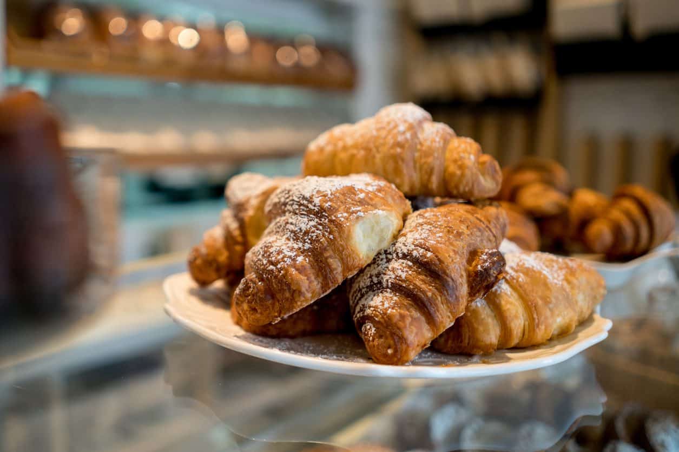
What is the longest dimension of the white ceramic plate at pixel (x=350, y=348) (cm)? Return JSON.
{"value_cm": 33.3}
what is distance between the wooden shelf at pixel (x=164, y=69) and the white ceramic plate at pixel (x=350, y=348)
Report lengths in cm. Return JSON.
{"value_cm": 155.1}
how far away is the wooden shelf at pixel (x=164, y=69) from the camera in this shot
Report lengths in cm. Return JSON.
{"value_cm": 210.9}
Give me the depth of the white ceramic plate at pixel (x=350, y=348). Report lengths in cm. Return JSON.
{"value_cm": 69.1}
